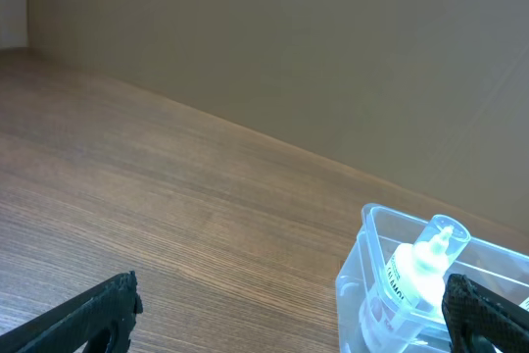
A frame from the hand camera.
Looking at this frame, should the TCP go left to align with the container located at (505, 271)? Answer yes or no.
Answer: no
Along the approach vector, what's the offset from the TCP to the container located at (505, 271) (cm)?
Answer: 18.5 cm
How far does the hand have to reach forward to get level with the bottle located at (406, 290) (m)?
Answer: 0.107 m
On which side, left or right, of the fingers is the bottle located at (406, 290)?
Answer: right
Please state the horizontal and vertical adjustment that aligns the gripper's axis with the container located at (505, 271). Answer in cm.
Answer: right 22.5 cm, down 16.2 cm
